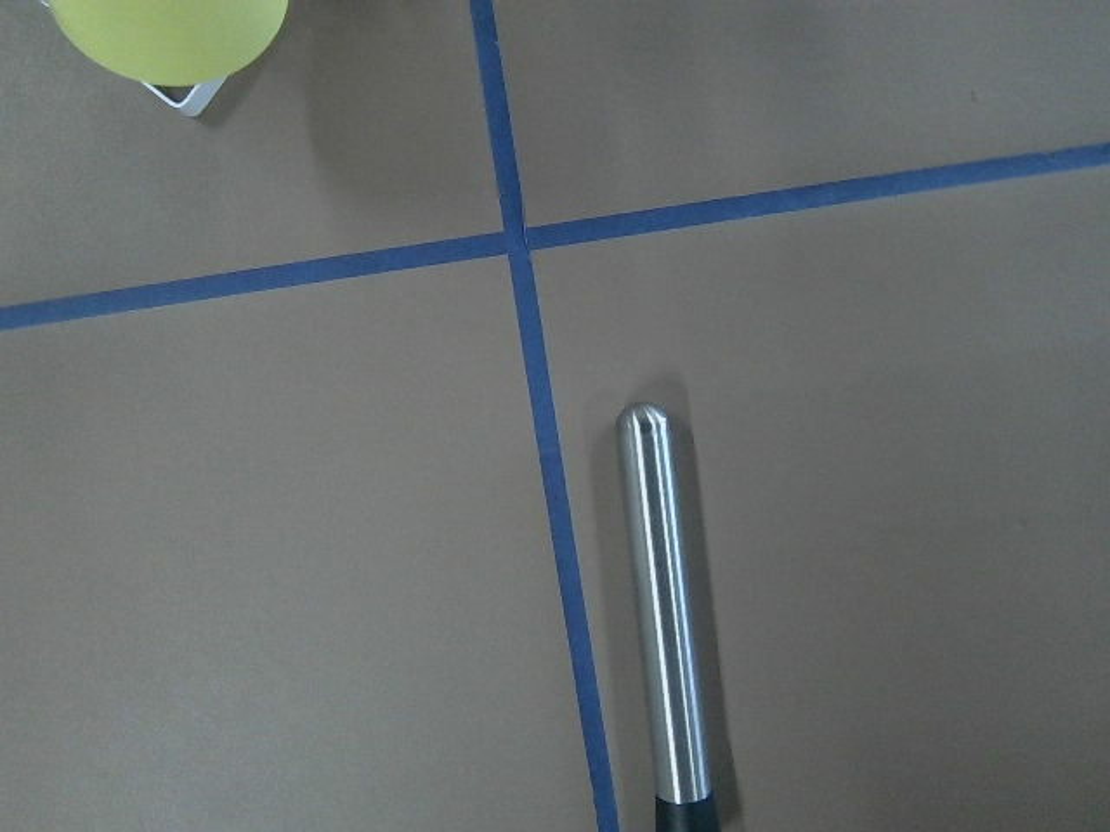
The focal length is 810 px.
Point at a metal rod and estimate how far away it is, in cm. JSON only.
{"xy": [642, 425], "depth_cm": 34.0}
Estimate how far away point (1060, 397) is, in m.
0.359
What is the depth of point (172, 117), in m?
0.342
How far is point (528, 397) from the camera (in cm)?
35.4
